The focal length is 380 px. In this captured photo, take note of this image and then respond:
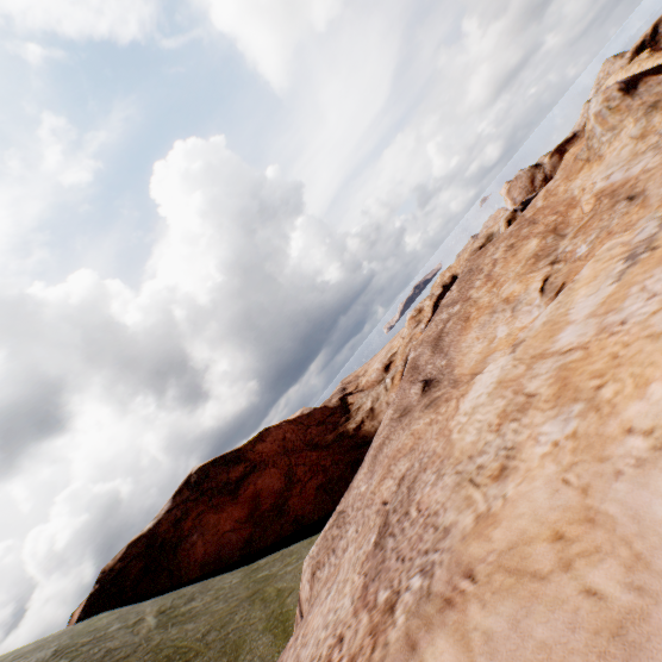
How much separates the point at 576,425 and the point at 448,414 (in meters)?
4.89

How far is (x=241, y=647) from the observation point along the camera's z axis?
1133 cm

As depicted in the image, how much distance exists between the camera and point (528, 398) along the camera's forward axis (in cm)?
713

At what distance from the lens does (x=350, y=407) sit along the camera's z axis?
37.8 m

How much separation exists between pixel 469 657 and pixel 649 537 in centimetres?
216

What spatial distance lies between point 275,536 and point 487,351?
58.4 feet

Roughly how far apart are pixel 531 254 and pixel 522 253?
1444 millimetres

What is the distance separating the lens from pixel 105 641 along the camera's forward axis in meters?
14.8

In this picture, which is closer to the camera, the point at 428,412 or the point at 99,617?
the point at 428,412

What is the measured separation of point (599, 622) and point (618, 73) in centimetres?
5948

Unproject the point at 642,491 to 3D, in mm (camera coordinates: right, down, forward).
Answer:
(3195, 1651, 3988)

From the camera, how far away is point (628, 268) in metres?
7.28

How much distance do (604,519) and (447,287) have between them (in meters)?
39.3

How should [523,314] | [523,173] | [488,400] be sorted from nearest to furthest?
1. [488,400]
2. [523,314]
3. [523,173]

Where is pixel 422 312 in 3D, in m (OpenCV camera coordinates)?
(9.96, -1.97, 42.13)

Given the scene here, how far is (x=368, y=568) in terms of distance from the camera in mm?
7120

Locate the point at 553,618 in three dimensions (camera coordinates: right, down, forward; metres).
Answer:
(2.15, 2.79, 3.73)

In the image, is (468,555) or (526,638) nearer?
(526,638)

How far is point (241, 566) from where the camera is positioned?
797 inches

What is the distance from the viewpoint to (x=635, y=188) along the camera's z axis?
14440 mm

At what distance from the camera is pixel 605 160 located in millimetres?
19587

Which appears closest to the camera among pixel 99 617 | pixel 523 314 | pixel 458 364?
pixel 523 314

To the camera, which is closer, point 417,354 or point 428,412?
point 428,412
